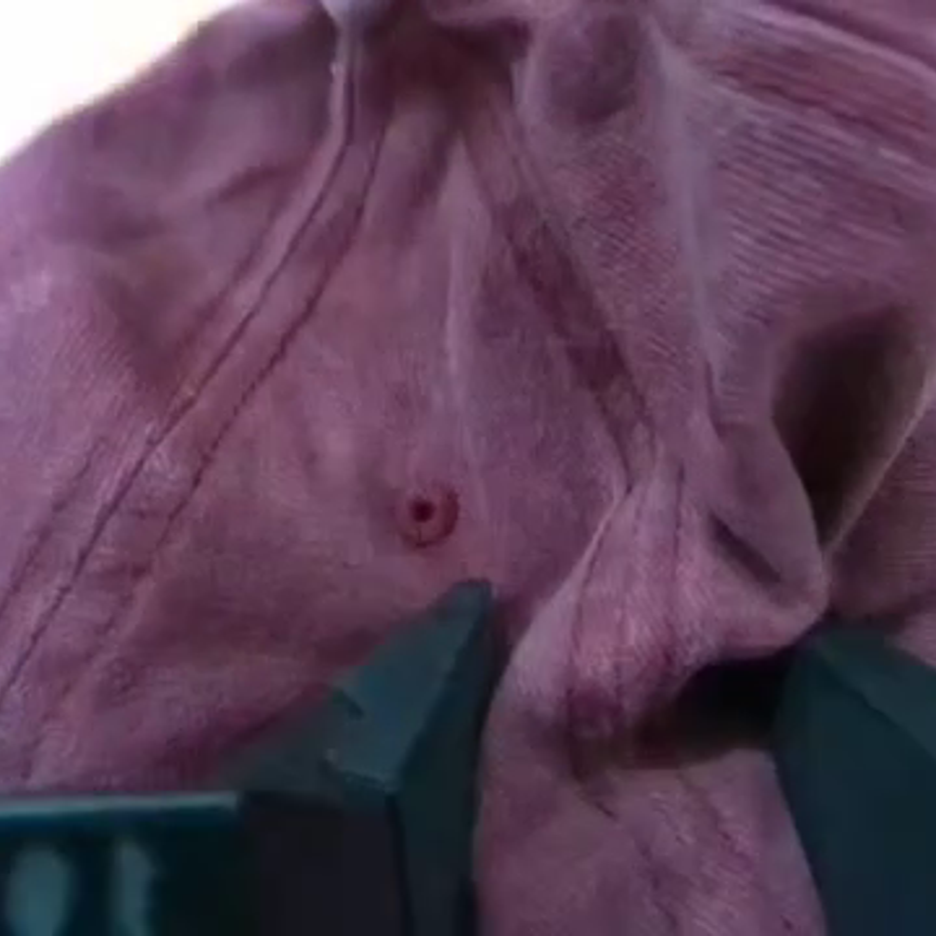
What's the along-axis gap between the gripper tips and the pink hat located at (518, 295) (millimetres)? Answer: Approximately 12 millimetres.
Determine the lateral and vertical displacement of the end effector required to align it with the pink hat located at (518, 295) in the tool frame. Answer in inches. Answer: Move 0.6 inches to the left and 1.6 inches up.
